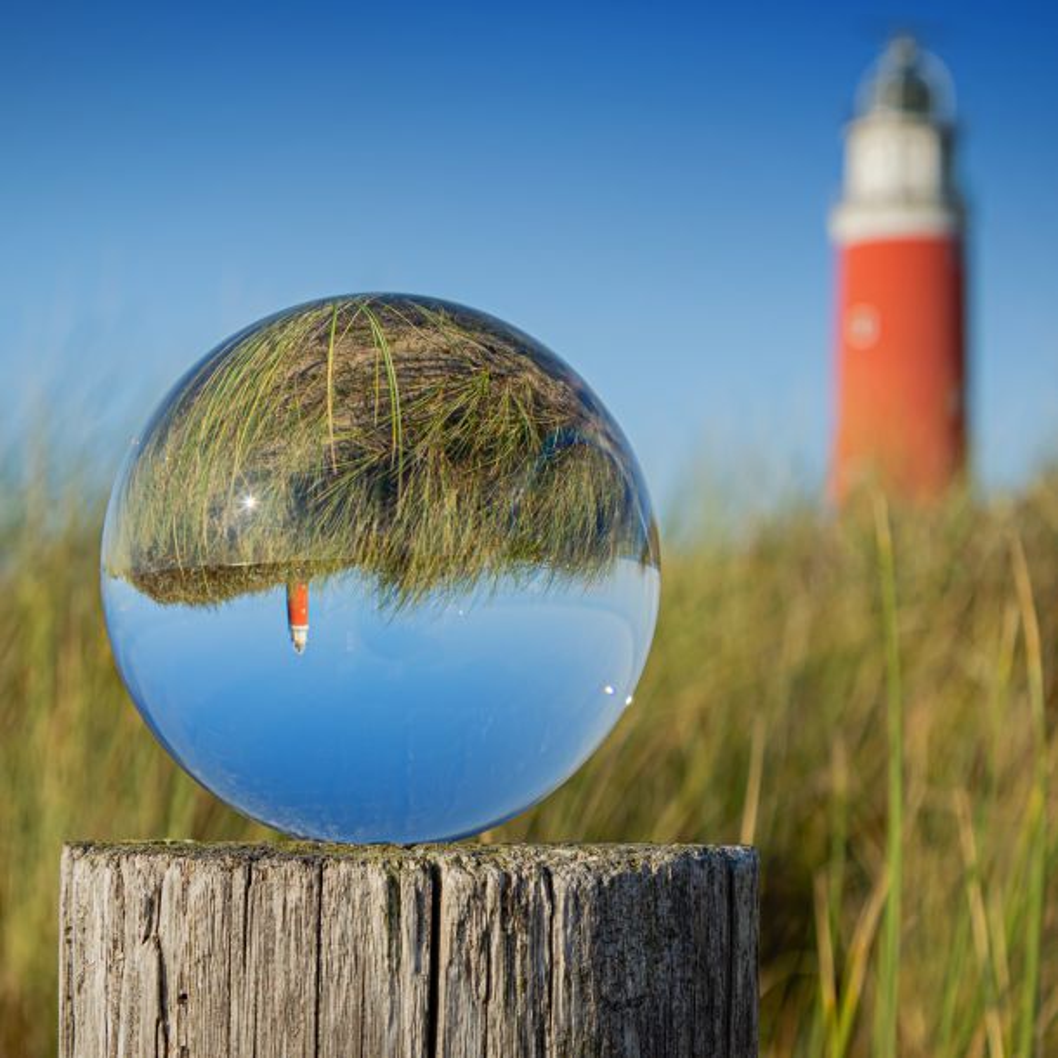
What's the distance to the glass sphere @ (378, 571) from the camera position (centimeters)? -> Approximately 29.9 cm.
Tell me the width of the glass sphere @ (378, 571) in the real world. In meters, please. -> It measures about 0.080 m.
